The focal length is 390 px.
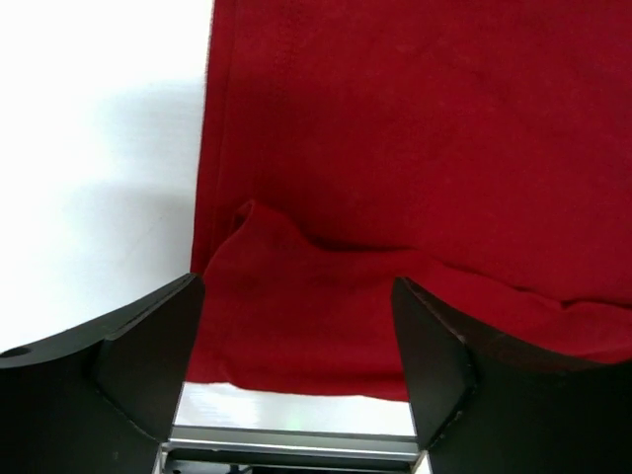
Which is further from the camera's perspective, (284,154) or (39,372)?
(284,154)

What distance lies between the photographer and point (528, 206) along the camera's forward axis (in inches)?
7.99

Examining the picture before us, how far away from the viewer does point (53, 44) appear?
0.155 meters

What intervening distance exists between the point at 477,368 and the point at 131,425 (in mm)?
80

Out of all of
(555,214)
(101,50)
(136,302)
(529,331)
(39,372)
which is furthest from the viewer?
(529,331)

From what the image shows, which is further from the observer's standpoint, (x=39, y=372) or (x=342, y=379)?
(x=342, y=379)

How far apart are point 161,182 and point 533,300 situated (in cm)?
22.1

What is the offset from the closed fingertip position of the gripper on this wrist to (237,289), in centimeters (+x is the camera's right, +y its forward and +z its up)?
(-3.5, 6.8, -1.1)

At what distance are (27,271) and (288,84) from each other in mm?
173

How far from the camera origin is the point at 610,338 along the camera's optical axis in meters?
0.251

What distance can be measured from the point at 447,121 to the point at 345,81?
0.052 meters

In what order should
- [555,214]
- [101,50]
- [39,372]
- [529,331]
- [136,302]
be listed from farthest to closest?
[529,331] → [555,214] → [101,50] → [136,302] → [39,372]

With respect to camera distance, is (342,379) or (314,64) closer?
(314,64)

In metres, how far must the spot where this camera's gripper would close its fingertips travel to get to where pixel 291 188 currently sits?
0.060

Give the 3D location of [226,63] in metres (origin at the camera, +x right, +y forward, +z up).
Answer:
(-0.034, 0.162, 0.074)

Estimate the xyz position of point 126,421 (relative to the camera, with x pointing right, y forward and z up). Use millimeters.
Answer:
(-43, 91, -43)

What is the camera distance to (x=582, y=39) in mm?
163

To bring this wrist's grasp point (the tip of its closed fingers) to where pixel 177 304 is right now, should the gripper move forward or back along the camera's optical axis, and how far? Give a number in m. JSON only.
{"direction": "back", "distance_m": 0.026}

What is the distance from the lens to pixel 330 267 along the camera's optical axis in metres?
0.214

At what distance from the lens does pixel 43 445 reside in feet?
0.218

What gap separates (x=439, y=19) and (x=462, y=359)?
0.141 metres

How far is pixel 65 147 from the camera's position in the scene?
17.6 cm

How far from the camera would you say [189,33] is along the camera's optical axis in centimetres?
15.5

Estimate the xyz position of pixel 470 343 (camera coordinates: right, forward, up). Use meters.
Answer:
(0.034, 0.082, -0.022)

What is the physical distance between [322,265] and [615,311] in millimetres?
190

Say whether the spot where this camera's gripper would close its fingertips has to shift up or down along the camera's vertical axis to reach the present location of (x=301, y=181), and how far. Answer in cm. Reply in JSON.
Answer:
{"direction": "up", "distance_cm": 4.6}

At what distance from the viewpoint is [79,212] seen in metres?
0.193
